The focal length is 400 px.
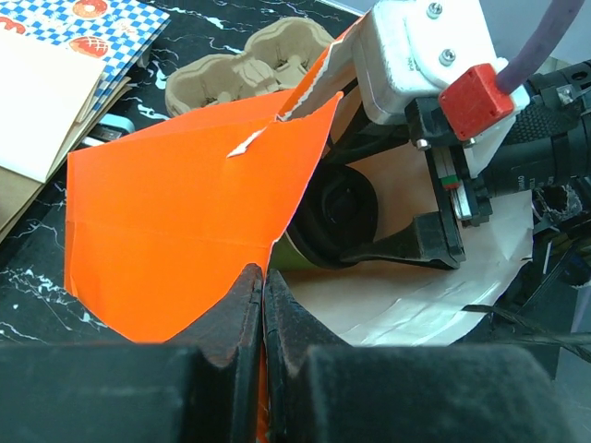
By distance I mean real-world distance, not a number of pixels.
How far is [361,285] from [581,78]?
17.5cm

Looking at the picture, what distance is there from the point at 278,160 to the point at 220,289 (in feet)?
0.18

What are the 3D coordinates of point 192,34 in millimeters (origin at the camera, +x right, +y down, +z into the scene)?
(-145, -263, 552)

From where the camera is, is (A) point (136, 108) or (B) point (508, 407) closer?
(B) point (508, 407)

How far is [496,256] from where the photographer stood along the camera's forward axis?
0.25 metres

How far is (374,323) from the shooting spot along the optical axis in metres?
0.27

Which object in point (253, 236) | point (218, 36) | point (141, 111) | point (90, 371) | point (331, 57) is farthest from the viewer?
point (218, 36)

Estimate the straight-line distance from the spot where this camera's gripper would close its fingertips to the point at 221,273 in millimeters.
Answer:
18

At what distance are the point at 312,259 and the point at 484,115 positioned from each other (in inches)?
7.20

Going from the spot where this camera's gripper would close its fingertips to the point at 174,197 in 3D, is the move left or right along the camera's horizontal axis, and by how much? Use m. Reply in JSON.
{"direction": "left", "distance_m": 0.045}

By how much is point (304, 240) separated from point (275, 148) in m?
0.15

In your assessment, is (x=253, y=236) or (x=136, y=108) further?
(x=136, y=108)

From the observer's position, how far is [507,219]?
0.808 ft

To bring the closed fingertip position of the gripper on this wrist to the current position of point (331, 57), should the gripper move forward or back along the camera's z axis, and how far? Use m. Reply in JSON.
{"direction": "forward", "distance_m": 0.024}

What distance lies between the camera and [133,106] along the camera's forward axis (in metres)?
0.50

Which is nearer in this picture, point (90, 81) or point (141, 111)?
point (90, 81)

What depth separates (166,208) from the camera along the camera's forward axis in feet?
0.62

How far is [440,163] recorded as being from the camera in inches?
7.57

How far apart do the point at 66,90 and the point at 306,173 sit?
401 millimetres

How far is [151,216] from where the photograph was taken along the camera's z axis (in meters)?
0.20

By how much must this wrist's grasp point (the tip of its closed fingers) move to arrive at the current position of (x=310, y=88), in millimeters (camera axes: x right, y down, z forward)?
(19, -80, 35)

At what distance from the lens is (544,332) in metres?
0.42

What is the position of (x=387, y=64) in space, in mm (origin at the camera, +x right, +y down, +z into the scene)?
(33, -58, 148)

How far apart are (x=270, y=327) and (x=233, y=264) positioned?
0.06 m

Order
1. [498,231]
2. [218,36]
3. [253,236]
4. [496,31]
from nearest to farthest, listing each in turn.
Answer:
[253,236], [498,231], [218,36], [496,31]

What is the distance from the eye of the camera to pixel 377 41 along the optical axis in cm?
15.2

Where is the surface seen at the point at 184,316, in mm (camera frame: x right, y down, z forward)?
(-46, 39, 163)
